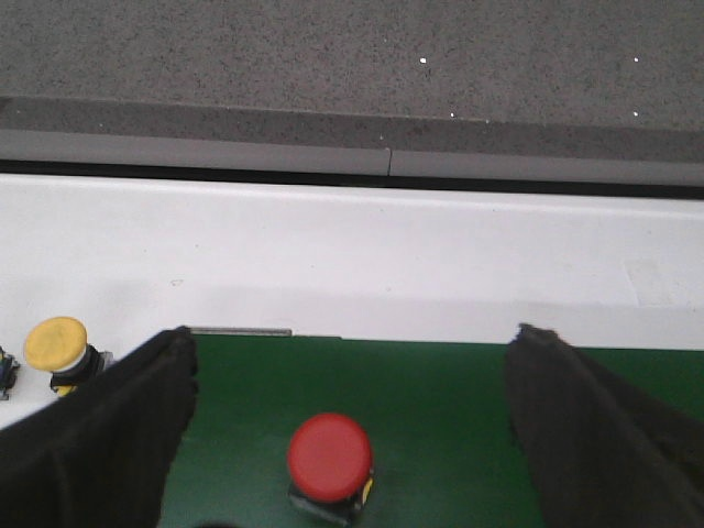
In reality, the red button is 4 centimetres wide.
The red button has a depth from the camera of 25 centimetres.
